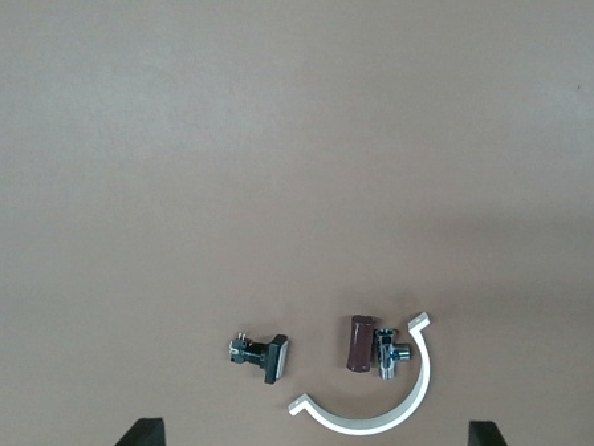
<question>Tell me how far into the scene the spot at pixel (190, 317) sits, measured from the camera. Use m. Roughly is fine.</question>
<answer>0.61</answer>
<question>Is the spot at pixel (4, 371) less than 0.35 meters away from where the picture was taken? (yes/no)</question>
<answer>No</answer>
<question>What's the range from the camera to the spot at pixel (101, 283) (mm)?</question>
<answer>612</answer>
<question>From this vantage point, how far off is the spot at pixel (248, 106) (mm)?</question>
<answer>572</answer>
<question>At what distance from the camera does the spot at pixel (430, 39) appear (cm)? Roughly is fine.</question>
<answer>55</answer>
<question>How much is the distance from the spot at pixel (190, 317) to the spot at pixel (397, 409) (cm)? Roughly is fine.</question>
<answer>27</answer>
